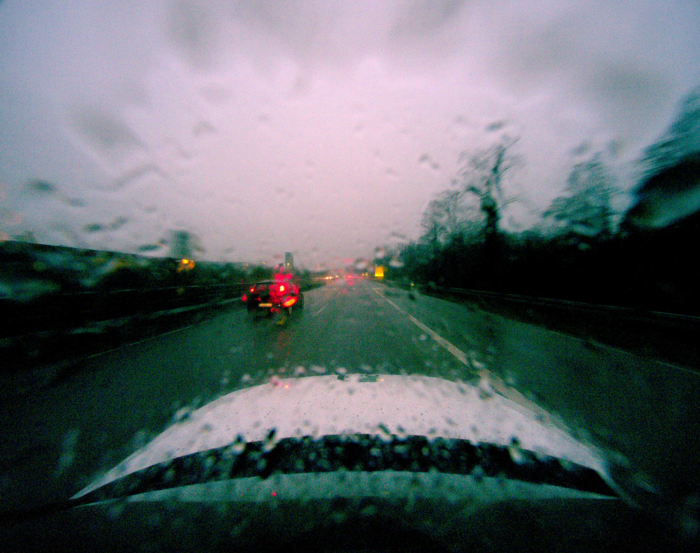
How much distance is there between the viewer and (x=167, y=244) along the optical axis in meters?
10.0

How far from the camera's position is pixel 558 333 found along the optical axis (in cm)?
701

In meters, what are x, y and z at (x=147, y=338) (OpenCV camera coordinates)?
(-5.31, 1.61, 6.71)

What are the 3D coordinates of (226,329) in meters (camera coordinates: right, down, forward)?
(-4.03, 1.67, 8.20)

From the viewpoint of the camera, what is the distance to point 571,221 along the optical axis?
47.2m

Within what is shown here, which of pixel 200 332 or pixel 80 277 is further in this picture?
pixel 80 277

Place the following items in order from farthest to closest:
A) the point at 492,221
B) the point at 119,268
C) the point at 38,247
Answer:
1. the point at 38,247
2. the point at 492,221
3. the point at 119,268

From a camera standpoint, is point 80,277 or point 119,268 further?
point 119,268

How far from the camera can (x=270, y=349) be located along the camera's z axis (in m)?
5.58

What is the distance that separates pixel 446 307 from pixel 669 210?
4369cm

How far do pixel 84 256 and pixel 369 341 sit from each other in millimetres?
50721

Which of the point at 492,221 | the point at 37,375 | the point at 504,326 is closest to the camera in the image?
the point at 37,375

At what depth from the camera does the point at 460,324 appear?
8.09 m

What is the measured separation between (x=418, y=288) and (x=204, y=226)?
23592 millimetres

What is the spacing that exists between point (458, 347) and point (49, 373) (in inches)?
292

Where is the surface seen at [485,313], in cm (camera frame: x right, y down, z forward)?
(521, 153, 1043)

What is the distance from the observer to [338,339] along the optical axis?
6415 mm

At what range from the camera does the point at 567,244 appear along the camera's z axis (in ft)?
46.2

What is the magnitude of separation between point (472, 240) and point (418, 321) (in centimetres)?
2221

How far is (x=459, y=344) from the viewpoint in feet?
18.9

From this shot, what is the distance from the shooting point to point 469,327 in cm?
761

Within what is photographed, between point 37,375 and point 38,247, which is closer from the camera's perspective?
point 37,375

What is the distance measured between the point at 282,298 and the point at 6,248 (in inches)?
1636
